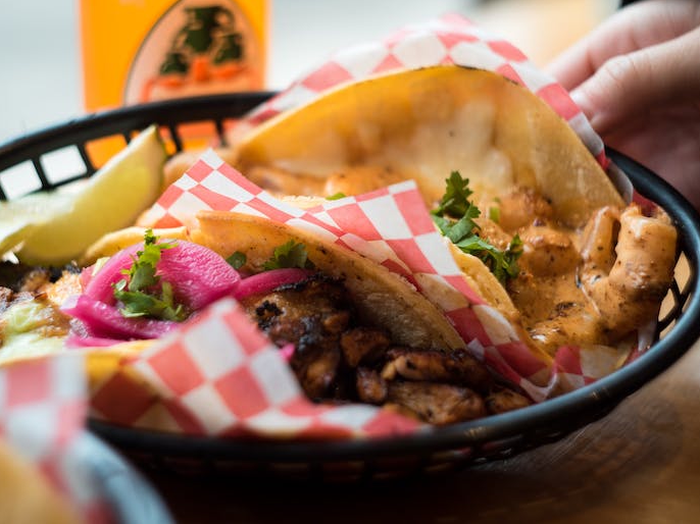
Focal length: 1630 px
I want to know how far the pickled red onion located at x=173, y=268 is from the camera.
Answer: 48.5 centimeters
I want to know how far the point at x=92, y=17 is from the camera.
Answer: 69.2 centimeters
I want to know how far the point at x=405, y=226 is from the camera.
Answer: 48.0 centimeters
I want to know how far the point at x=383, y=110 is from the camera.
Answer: 58.5 centimeters
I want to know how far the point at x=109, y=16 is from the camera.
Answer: 68.7 centimeters
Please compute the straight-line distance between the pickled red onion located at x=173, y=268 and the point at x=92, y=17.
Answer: 23.5 centimeters
